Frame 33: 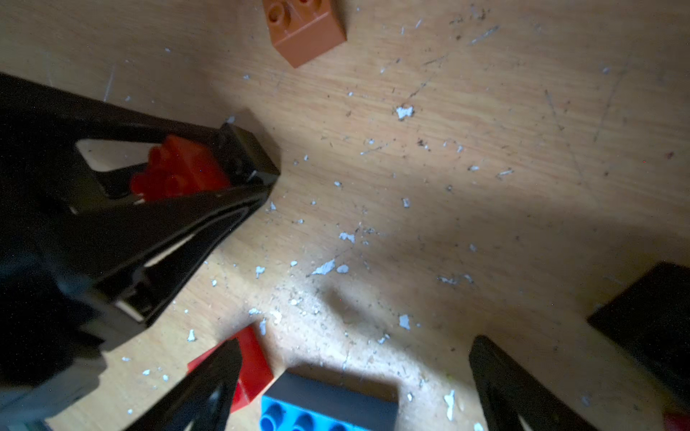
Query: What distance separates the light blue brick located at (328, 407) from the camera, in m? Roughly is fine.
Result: Approximately 0.11 m.
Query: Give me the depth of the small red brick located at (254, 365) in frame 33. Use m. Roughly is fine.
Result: Looks like 0.13 m.
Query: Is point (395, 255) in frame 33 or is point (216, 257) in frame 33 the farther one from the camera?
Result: Looks like point (216, 257) in frame 33.
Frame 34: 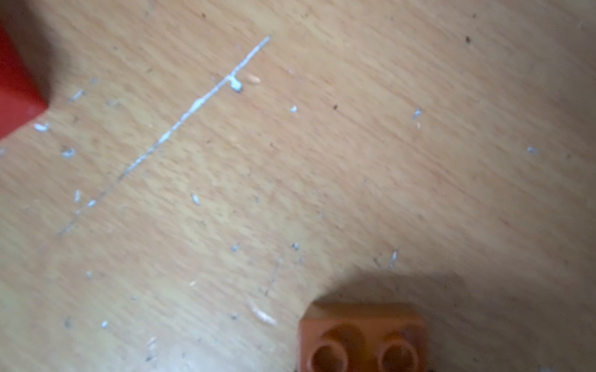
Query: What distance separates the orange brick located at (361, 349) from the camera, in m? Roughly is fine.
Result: Estimated at 0.08 m.
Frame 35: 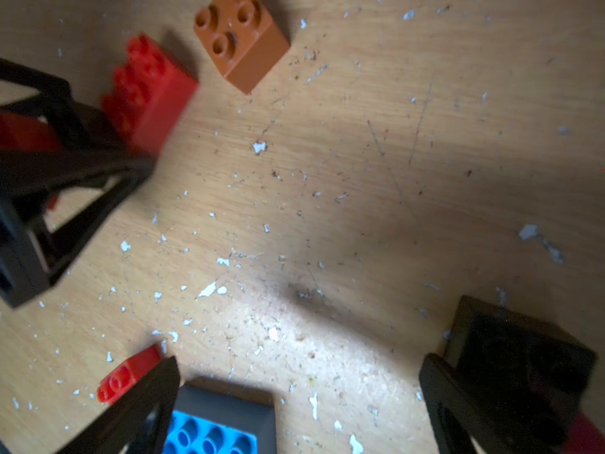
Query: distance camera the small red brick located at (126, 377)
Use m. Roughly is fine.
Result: 0.15 m.
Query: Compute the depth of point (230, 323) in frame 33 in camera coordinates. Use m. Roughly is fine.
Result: The camera is 0.15 m from point (230, 323) in frame 33.
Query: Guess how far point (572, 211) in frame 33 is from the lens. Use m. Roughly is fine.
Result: It's about 0.09 m away.
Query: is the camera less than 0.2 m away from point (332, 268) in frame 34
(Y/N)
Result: Y.
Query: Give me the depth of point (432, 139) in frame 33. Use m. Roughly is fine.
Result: The depth is 0.11 m.
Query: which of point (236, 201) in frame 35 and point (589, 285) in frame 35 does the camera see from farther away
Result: I'd go with point (236, 201) in frame 35.
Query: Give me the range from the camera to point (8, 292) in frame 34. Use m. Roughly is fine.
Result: About 0.11 m from the camera.
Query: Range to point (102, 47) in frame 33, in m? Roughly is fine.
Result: Its depth is about 0.19 m.
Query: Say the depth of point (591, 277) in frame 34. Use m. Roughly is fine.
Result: Around 0.09 m.
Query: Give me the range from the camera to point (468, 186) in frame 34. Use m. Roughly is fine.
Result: Close to 0.10 m.
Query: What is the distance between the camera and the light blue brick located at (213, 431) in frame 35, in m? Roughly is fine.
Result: Depth: 0.12 m.
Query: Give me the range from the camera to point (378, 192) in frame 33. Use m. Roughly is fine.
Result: About 0.12 m from the camera.
